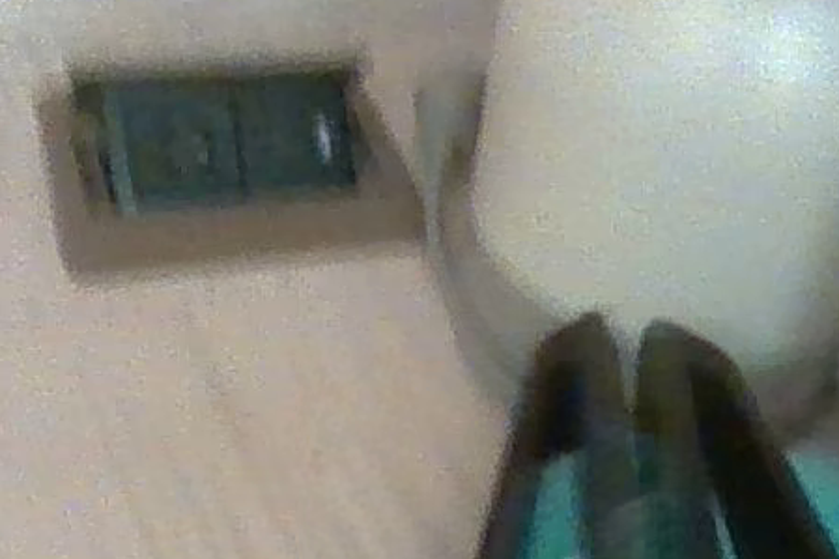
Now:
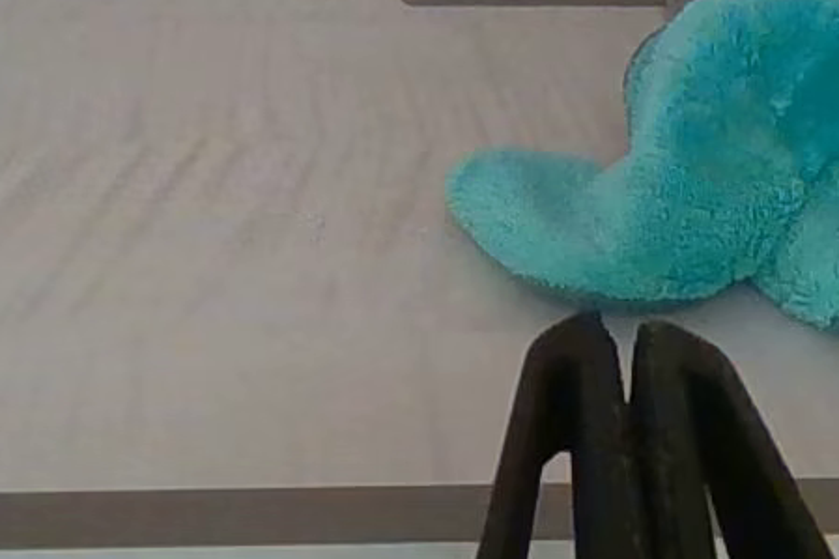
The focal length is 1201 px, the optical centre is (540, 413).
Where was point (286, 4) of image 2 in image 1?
out of view
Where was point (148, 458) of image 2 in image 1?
out of view
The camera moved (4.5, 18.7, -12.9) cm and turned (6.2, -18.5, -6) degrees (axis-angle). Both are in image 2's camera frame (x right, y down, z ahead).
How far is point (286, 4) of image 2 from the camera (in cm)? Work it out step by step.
Same point in image 1: out of view, so can't triangulate
Depth by eye: about 57.9 cm
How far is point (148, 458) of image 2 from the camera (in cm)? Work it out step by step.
Same point in image 1: out of view, so can't triangulate
Depth by eye: about 32.3 cm
